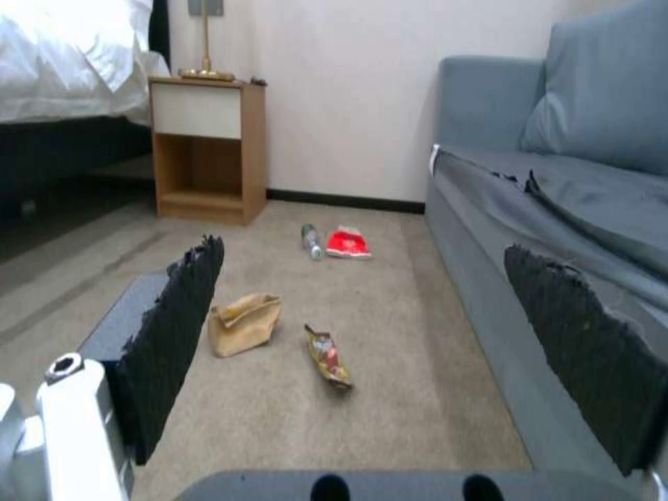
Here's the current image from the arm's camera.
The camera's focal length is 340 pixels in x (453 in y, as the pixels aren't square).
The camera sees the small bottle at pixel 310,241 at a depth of 1.23 metres.
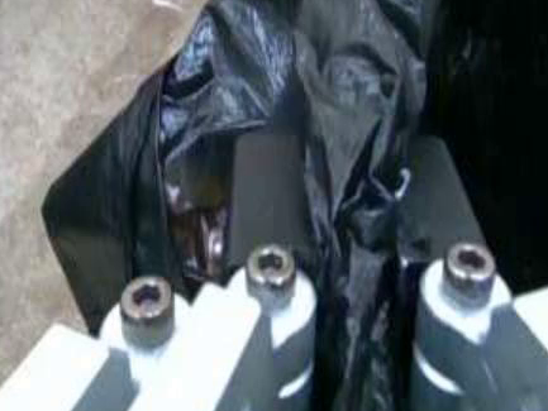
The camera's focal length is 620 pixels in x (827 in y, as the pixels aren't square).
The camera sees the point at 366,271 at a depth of 0.10 metres.
